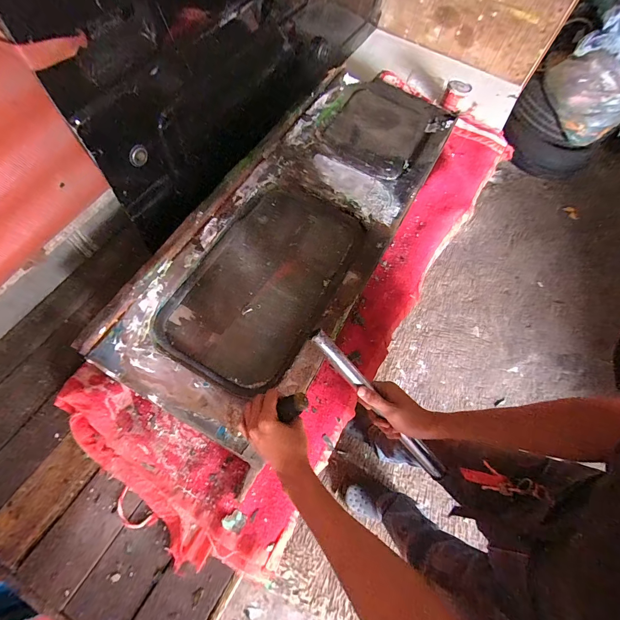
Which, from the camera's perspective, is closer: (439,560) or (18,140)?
(18,140)

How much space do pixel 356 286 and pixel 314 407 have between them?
25.2cm

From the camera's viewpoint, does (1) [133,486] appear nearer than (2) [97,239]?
Yes

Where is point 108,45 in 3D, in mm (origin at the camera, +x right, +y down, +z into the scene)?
(-271, -355, 431)

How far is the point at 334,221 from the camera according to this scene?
0.721 meters

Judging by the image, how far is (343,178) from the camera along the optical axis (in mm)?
762

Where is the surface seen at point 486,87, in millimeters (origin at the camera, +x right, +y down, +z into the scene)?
(577, -727, 1049)

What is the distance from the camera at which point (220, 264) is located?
0.663 m

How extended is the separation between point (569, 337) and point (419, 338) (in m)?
0.703

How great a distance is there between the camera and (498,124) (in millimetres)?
1028

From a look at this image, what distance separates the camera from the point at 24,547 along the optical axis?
519mm

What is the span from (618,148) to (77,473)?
2.535 metres

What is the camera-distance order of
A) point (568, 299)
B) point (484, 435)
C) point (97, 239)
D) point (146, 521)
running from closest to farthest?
point (484, 435), point (146, 521), point (97, 239), point (568, 299)

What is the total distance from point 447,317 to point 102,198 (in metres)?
1.352

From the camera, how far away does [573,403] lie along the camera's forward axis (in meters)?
0.423

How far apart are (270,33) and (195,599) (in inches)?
42.29

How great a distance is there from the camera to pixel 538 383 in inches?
53.33

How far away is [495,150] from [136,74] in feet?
3.021

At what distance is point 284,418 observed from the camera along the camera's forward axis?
465 mm

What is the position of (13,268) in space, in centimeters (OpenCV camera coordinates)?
(-49.9, -7.0, 54.0)

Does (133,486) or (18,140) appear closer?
(18,140)

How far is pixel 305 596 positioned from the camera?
1.025 metres

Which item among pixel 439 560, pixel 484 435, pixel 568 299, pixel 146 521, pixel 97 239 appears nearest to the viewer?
pixel 484 435
